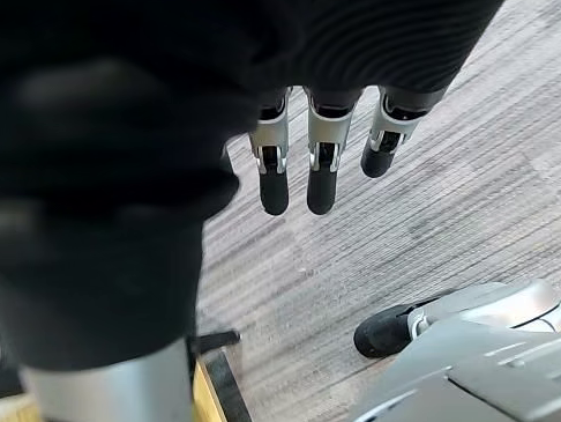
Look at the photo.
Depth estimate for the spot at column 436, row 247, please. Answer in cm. about 51.5 cm
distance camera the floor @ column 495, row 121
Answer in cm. about 51.2 cm
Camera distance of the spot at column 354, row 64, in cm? about 6.8 cm
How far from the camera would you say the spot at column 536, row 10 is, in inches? about 20.3 in
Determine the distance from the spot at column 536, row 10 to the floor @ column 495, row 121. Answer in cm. about 18.1 cm
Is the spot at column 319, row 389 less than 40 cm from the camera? no
